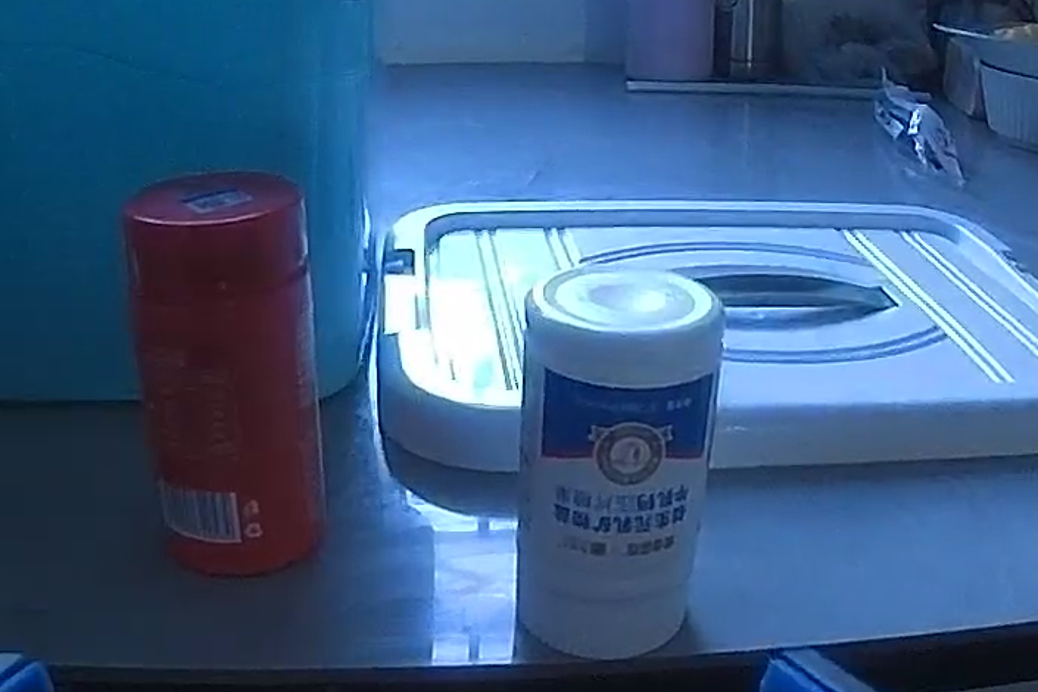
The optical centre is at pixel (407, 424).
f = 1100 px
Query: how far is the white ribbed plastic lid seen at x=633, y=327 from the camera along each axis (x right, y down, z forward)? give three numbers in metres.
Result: 0.051, -0.018, 0.240
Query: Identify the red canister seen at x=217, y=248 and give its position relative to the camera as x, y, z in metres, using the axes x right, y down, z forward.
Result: -0.047, -0.040, 0.271
